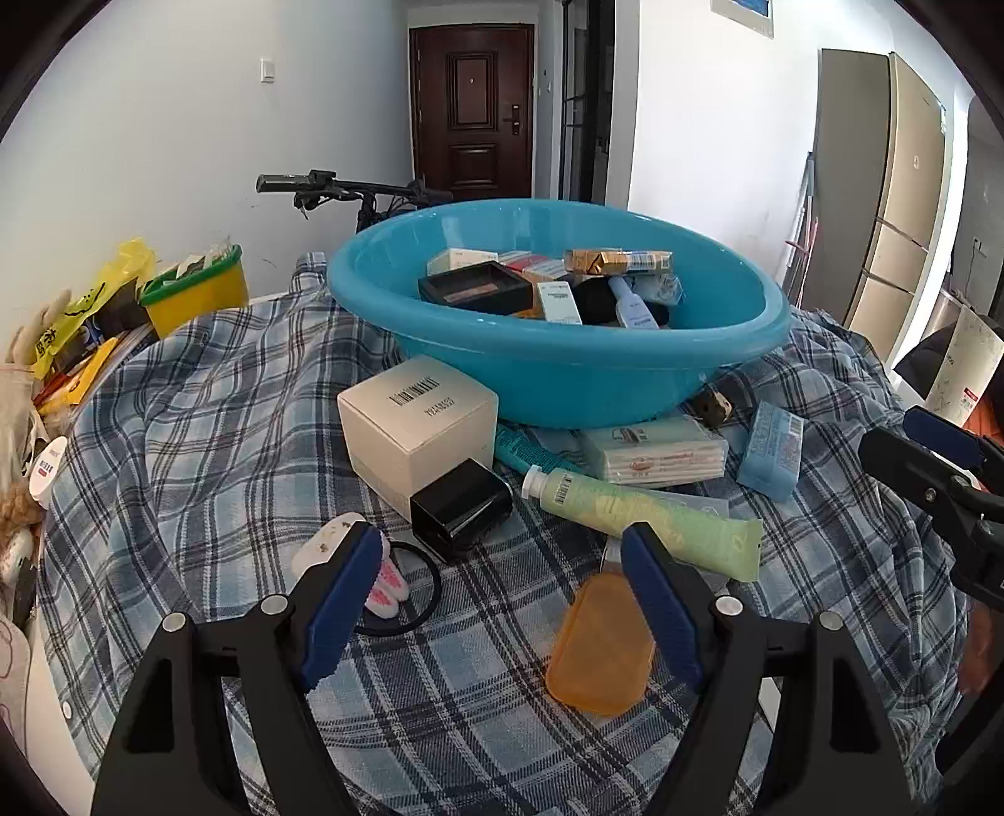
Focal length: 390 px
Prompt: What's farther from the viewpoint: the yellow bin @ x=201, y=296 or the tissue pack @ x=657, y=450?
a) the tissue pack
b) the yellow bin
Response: b

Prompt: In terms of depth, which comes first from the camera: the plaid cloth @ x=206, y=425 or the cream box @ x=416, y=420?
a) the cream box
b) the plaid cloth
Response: a

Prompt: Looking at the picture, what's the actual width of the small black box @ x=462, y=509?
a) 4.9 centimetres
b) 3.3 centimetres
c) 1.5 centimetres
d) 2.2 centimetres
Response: b

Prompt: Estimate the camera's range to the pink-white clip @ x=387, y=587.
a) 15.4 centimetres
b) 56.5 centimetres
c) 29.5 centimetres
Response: a

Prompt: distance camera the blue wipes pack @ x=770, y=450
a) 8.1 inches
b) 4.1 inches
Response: a

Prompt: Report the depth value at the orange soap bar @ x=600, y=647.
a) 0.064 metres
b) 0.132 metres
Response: b

